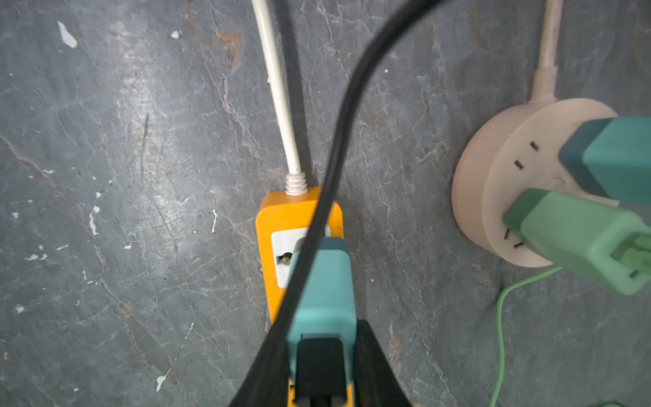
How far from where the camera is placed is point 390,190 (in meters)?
0.160

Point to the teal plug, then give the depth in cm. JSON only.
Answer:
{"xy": [322, 282], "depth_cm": 8.8}

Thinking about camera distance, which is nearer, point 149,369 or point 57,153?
point 57,153

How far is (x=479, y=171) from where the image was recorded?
14.0 cm

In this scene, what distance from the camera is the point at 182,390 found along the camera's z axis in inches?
7.18

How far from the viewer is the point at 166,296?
0.529 feet

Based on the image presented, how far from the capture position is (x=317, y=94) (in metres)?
0.140

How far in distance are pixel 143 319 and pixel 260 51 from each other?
0.616 feet

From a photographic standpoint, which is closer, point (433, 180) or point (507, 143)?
point (507, 143)

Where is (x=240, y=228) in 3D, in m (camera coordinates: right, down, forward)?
(-0.053, 0.017, 0.155)

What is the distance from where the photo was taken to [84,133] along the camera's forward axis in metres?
0.131

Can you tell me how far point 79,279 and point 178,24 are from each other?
164 millimetres

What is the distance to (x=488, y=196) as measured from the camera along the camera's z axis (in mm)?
138

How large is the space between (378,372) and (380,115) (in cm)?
13.0

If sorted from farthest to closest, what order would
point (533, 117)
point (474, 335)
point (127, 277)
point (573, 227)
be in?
1. point (474, 335)
2. point (127, 277)
3. point (533, 117)
4. point (573, 227)

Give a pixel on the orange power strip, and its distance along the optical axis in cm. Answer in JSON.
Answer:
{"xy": [299, 211], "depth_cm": 12.5}

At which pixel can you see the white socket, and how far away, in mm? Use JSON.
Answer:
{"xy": [281, 260], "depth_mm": 131}

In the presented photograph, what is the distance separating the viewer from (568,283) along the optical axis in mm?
200

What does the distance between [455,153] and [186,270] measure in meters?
0.202

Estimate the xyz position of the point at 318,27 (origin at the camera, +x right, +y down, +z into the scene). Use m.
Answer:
(0.000, -0.094, 0.131)
